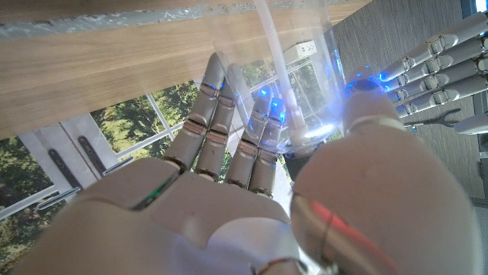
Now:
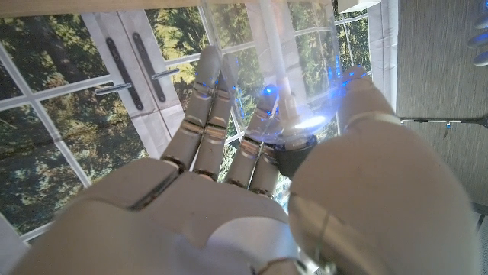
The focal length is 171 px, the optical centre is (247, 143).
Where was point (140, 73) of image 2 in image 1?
[89, 173]
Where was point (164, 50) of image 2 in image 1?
[114, 143]
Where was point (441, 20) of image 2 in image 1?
[380, 45]
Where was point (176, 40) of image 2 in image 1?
[126, 131]
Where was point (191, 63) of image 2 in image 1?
[145, 148]
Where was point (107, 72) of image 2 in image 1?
[51, 183]
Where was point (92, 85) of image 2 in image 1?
[34, 202]
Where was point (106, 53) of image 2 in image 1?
[49, 164]
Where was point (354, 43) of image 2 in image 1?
[306, 86]
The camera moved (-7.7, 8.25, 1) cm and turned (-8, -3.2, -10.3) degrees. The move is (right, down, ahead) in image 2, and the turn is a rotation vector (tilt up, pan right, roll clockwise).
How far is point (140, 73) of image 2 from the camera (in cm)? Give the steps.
In image 1: (89, 173)
Lens distortion: small, but non-square pixels can throw off triangulation
Estimated depth ≈ 34.5 cm
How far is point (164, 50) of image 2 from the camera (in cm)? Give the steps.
In image 1: (114, 143)
Lens distortion: small, but non-square pixels can throw off triangulation
Estimated depth ≈ 35.9 cm
